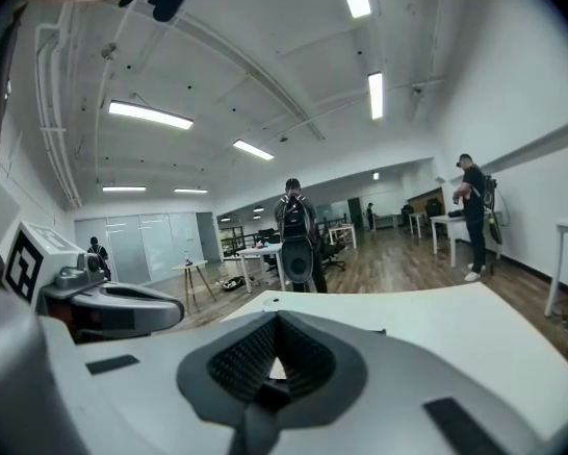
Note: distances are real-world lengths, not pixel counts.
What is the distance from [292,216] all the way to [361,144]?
350.6cm

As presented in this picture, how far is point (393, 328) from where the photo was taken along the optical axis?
0.891ft

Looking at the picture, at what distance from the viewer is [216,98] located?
2257mm

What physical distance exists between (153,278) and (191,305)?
9.238 ft

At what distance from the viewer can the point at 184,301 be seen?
7.923 ft

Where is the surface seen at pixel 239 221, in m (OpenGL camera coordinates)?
(-1.623, 0.233, -5.641)

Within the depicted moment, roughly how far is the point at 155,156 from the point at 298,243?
457.4 cm

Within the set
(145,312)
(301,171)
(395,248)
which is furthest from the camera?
(301,171)

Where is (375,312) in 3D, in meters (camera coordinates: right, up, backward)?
(0.240, -0.221, -0.349)

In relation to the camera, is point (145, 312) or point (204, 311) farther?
point (204, 311)

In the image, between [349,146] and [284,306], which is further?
[349,146]

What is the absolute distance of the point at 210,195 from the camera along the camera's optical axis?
580.6 centimetres

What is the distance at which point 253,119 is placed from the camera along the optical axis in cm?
306.3

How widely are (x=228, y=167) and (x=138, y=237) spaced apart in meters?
3.670

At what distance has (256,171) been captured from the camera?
4998 millimetres

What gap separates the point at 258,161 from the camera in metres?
4.901

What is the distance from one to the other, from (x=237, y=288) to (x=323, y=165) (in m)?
3.718

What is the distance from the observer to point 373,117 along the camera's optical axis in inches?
95.28

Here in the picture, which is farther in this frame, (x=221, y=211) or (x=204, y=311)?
(x=221, y=211)

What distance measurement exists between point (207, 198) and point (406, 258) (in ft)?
21.171

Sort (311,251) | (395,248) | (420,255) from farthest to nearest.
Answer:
(395,248) → (420,255) → (311,251)

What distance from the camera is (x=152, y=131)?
96.88 inches

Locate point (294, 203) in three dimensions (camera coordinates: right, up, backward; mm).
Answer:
(92, 201, -1313)
